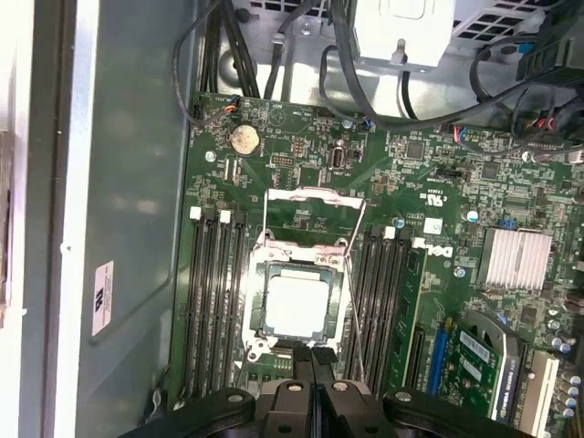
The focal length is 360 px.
the cpu @ (297,306) depth value	26.7 cm
depth reading for the spot at pixel (186,420)	9.2 cm
closer one (the spot at pixel (76,149), the spot at pixel (152,203))	the spot at pixel (76,149)
sensor-to-spot at pixel (141,201) distance	19.0 cm
direct distance the spot at pixel (61,130)–the spot at pixel (76,149)	0.7 cm
measured depth of the spot at pixel (216,368)	27.9 cm
